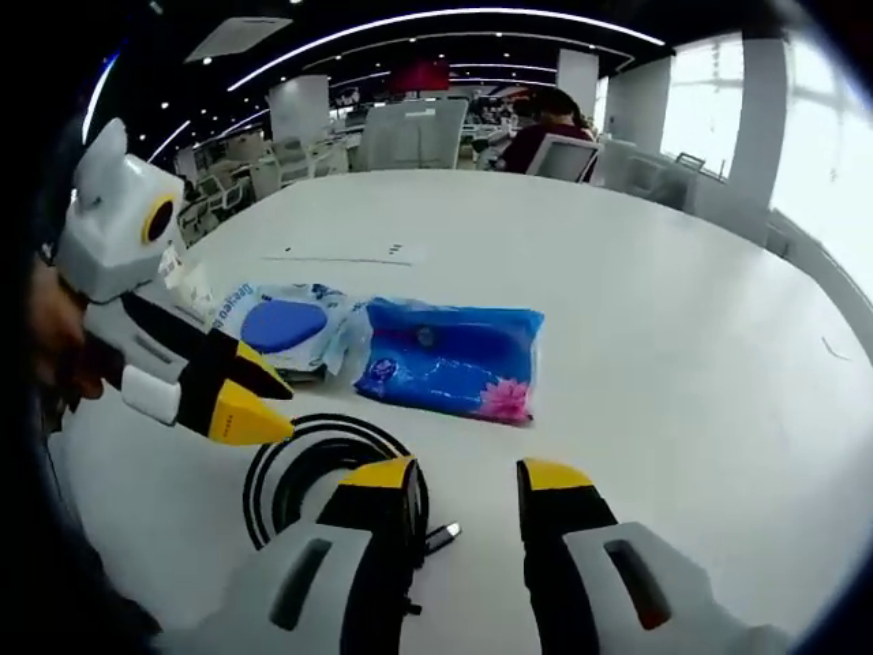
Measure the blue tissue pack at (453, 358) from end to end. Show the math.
Actual span ~ 12.7 cm
Edges: (372, 348), (534, 368)
Span in the image = sqrt((534 - 372)**2 + (368 - 348)**2) = 163 px
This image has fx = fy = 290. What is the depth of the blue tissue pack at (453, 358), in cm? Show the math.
Depth = focal length * actual span / span in the image = 290 * 12.7 / 163 = 22.6 cm
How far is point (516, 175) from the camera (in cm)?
78.6
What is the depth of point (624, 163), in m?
0.993
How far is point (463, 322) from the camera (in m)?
0.210
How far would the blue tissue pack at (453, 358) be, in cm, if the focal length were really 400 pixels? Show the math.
Depth = focal length * actual span / span in the image = 400 * 12.7 / 163 = 31.2 cm
